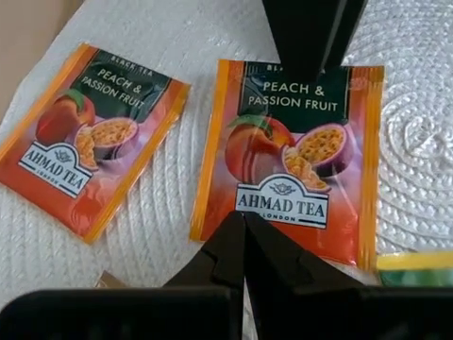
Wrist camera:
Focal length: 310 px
Question: How much length does the logo at (278, 198) have? No need to be exact.
Answer: about 3 centimetres

Question: For this image, determine the depth of the logo at (278, 198). No need to be exact.
Answer: about 10 centimetres

Question: Is the width of the logo at (278, 198) above 4 centimetres? True or false?
Answer: false

